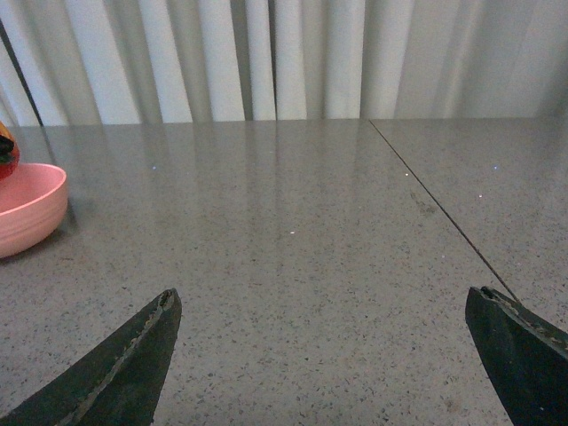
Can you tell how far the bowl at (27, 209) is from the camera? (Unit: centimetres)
29.2 centimetres.
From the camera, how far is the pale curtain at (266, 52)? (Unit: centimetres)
66.0 centimetres.
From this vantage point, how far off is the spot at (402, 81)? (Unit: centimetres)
72.0 centimetres.
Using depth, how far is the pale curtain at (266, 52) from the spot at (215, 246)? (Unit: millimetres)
468 millimetres.
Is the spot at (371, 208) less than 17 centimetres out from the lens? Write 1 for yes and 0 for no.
0
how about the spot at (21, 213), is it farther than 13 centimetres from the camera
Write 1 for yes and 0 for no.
1
